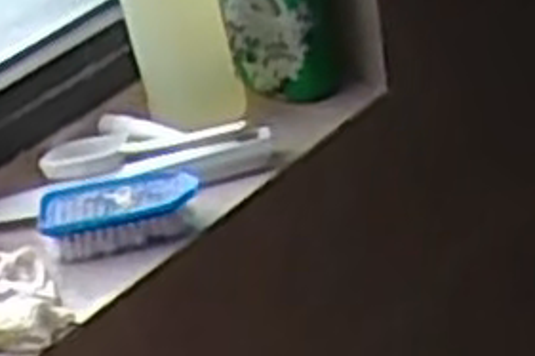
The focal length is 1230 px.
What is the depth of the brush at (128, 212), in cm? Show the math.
Opposite edges: (36, 224), (197, 193)
True size across the view ~ 10.0 cm
Size in pixels = sqrt((197 - 36)**2 + (224 - 193)**2) = 164 px
Distance from the camera = focal length * true size / size in pixels = 1230 * 10.0 / 164 = 75.0 cm
